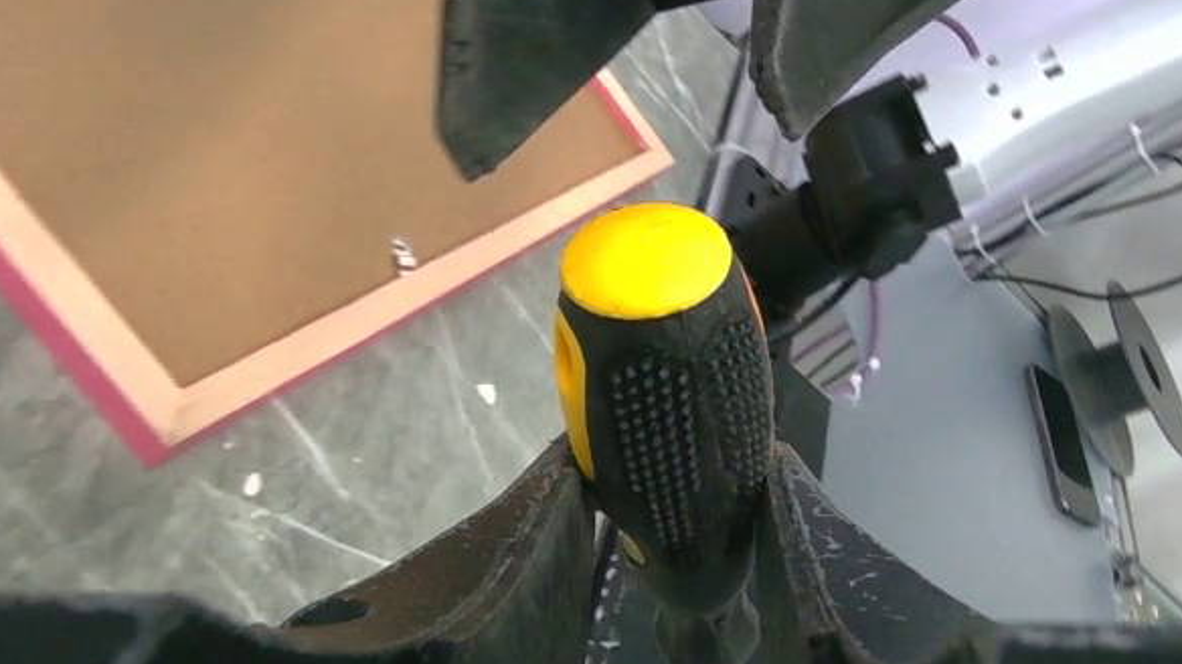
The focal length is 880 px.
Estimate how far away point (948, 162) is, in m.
0.446
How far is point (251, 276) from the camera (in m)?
0.312
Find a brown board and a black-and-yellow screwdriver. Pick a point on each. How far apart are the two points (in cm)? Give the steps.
Brown board: pixel (181, 7), depth ≈ 34.7 cm
Black-and-yellow screwdriver: pixel (664, 375), depth ≈ 10.3 cm
Difference in the image plane ≈ 25.3 cm
Depth difference = 34.7 - 10.3 = 24.4 cm
Distance = √(difference in the image plane² + depth difference²) = √(25.3² + 24.4²) = 35.1 cm
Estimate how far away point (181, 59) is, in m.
0.335
